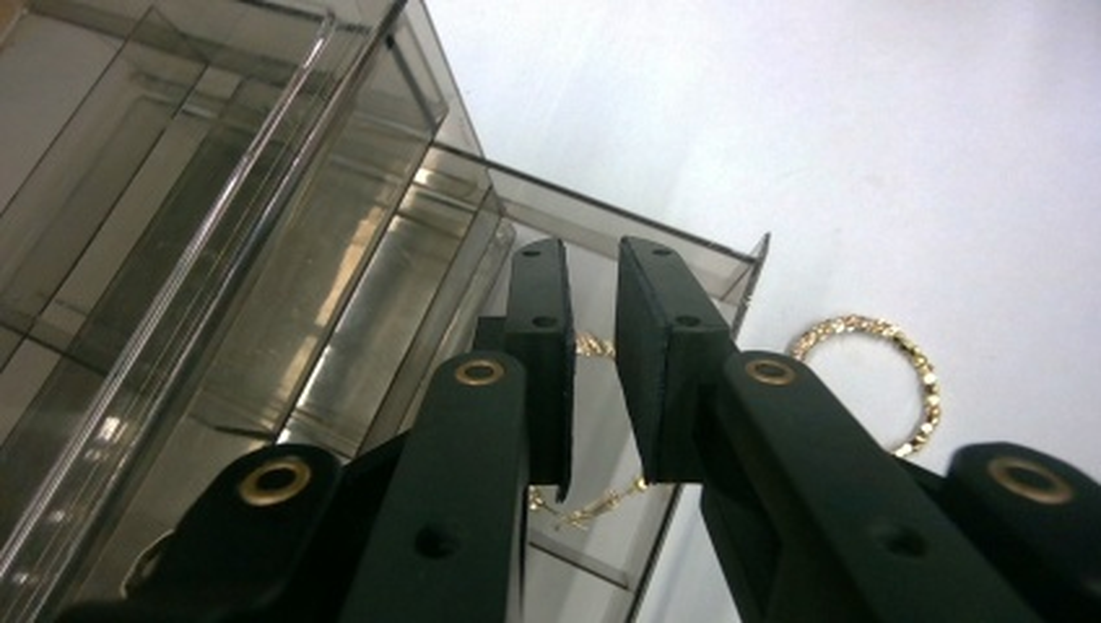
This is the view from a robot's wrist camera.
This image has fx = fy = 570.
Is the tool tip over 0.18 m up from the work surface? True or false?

False.

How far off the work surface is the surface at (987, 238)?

Its height is 0.000 m.

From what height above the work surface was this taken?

The camera is at 0.176 m.

